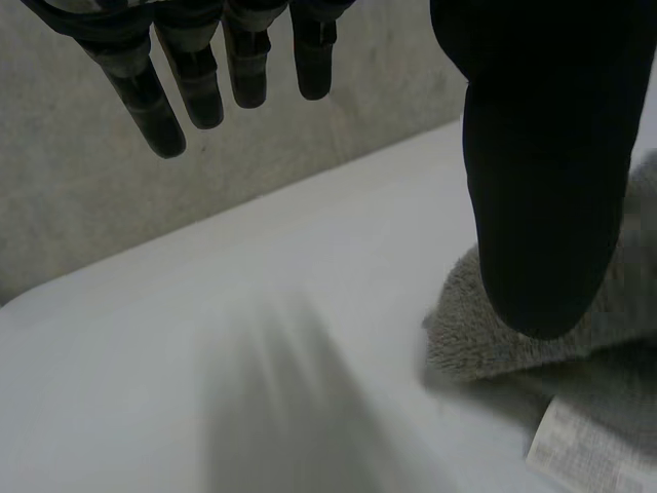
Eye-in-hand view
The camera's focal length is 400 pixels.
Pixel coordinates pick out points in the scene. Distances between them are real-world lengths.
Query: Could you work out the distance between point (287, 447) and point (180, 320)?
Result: 8.0 in
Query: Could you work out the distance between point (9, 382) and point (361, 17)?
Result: 25.6 in
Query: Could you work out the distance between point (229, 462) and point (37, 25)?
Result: 22.5 in
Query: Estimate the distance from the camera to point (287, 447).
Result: 9.4 in
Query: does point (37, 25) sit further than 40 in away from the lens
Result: No
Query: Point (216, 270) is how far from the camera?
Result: 18.6 in
